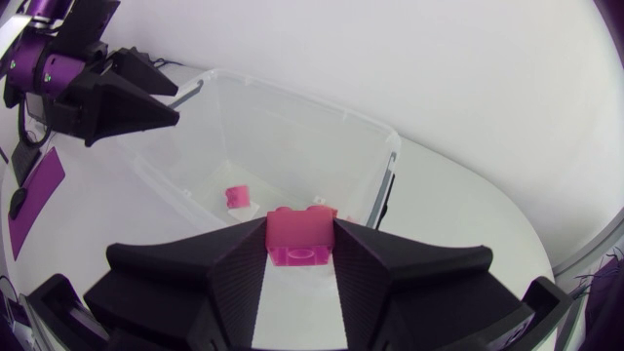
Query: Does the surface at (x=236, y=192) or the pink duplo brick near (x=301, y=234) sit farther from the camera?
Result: surface at (x=236, y=192)
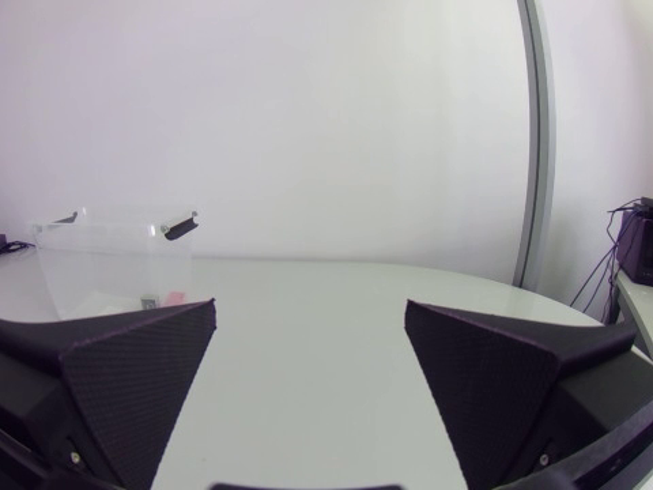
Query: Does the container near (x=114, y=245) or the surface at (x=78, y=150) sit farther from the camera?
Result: surface at (x=78, y=150)
